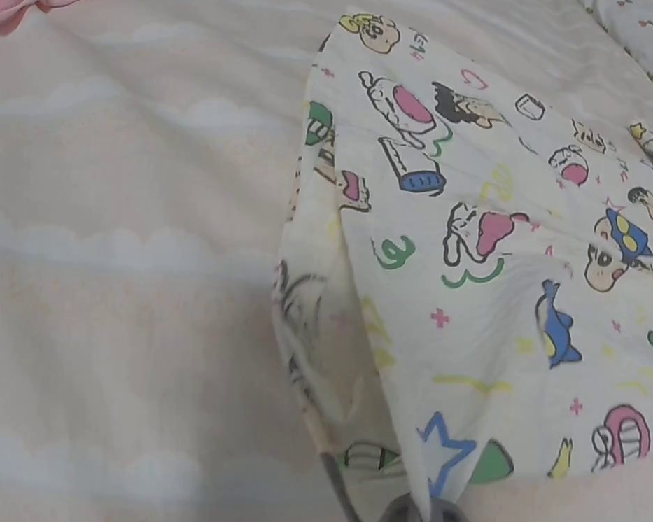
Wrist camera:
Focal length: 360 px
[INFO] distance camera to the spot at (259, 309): 12.9 cm.
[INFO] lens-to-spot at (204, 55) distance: 19.6 cm.
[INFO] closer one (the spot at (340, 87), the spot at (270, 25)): The spot at (340, 87).
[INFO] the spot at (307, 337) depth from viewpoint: 11.5 cm.
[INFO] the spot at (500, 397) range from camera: 10.5 cm.
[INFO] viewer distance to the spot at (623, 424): 12.0 cm.
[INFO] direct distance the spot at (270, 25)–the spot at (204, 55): 6.5 cm.
